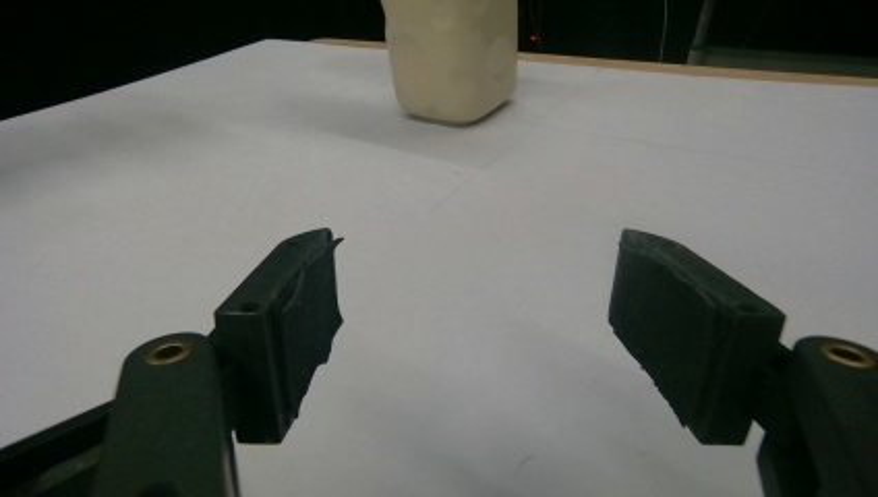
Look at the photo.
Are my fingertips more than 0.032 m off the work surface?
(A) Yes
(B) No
(A)

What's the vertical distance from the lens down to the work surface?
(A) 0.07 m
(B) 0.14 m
(B)

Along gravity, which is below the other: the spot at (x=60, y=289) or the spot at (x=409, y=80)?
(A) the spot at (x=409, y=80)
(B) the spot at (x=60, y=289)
(B)

